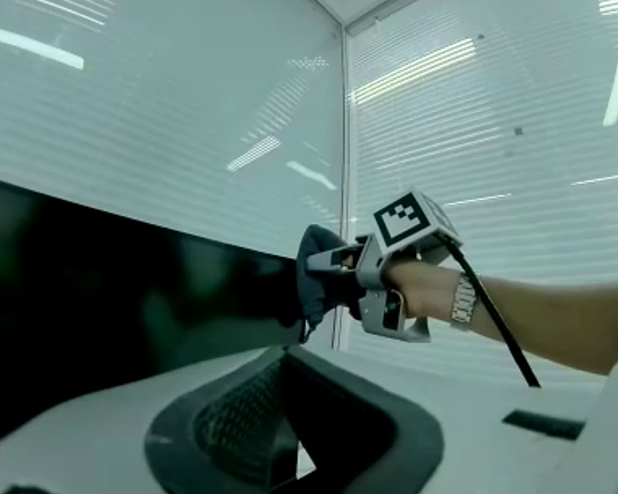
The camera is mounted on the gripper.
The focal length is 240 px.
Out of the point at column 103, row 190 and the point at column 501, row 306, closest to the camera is the point at column 501, row 306.
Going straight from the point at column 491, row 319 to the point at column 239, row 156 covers 52.1 cm.
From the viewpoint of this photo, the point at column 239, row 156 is 50.8 cm away.
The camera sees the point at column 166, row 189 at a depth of 38.8 cm.
